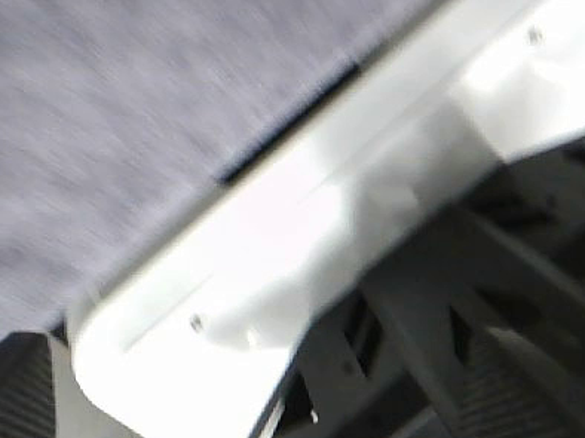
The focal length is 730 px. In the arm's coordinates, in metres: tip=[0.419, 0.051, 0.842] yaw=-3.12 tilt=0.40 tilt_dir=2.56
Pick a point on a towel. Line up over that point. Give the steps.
Towel: at (85, 45)
Spot straight below the gripper: (131, 103)
Gap right in the image: about -0.011 m
Gap up in the image: about 0.018 m
Image right, in the arm's axes = (cos(yaw), sin(yaw)) = (cos(-3.12), sin(-3.12)) = (-1.000, -0.022)
Image up, in the arm's axes = (-sin(yaw), cos(yaw)) = (0.022, -1.000)
Move = gap right * image right + gap up * image up = -0.011 * (-1.000, -0.022) + 0.018 * (0.022, -1.000) = (0.011, -0.018) m
Target = tip + move = (0.419, 0.051) + (0.011, -0.018) = (0.430, 0.033) m
Distance to move = sqrt(0.011^2 + (-0.018)^2) = 0.021 m
Lined up to begin with (within 0.02 m)? 0.021 >= 0.02, so no
